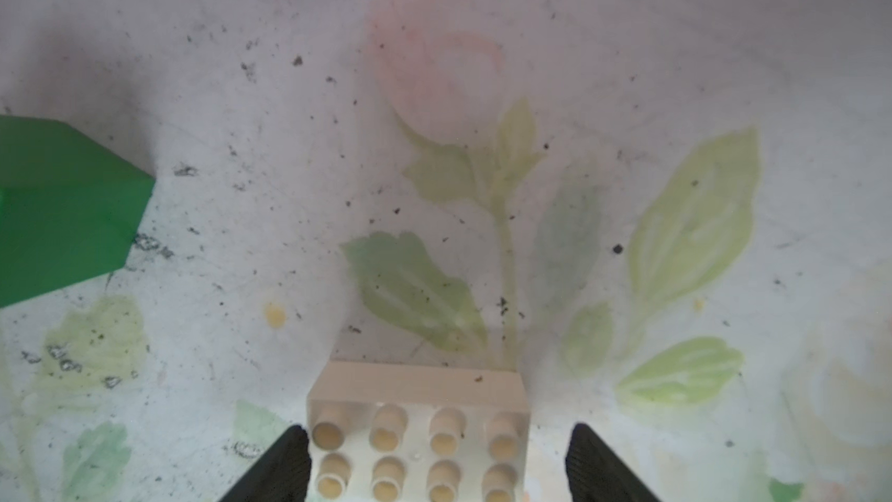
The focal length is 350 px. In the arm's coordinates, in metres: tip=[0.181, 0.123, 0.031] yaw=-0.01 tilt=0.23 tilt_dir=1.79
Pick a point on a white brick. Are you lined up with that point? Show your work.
White brick: at (418, 384)
Where the gripper would land: (439, 438)
Gap right in the picture ≈ -0.007 m
Gap up in the picture ≈ 0.007 m
Picture right, in the arm's axes = (cos(yaw), sin(yaw)) = (cos(-0.01), sin(-0.01)) = (1.000, -0.010)
Picture up, in the arm's axes = (-sin(yaw), cos(yaw)) = (0.010, 1.000)
Move = gap right × picture right + gap up × picture up = -0.007 × (1.000, -0.010) + 0.007 × (0.010, 1.000) = (-0.007, 0.007) m
Goal = tip + move = (0.181, 0.123) + (-0.007, 0.007) = (0.174, 0.130) m
Length of the move = √((-0.007)² + 0.007²) = 0.010 m
Lined up (within 0.02 m)? 0.010 < 0.02, so yes
